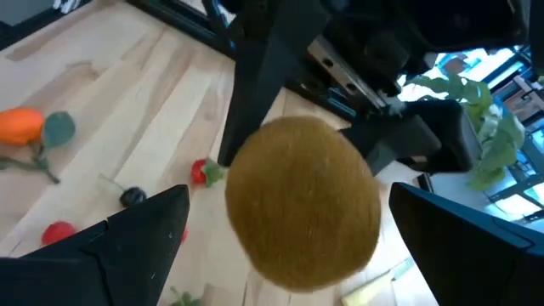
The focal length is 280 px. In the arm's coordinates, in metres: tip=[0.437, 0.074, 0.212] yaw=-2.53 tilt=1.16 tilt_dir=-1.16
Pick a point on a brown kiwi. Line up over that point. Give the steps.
Brown kiwi: pixel (303, 195)
Going straight down, the gripper lands at: (297, 198)
Gap right in the picture ≈ -0.010 m, after correcting for the viewing angle (in raw pixels, the point is right of the landing spot)
Gap up in the picture ≈ -0.014 m
Picture right, in the arm's axes = (cos(yaw), sin(yaw)) = (cos(-2.53), sin(-2.53)) = (-0.819, -0.574)
Picture up, in the arm's axes = (-sin(yaw), cos(yaw)) = (0.574, -0.819)
Move = gap right × picture right + gap up × picture up = -0.010 × (-0.819, -0.574) + (-0.014) × (0.574, -0.819) = (0.000, 0.017) m
Goal = tip + move = (0.437, 0.074) + (0.000, 0.017) = (0.437, 0.091) m
Distance to move = √(0.000² + 0.017²) = 0.017 m
Already lined up (within 0.02 m)? 0.017 < 0.02, so yes
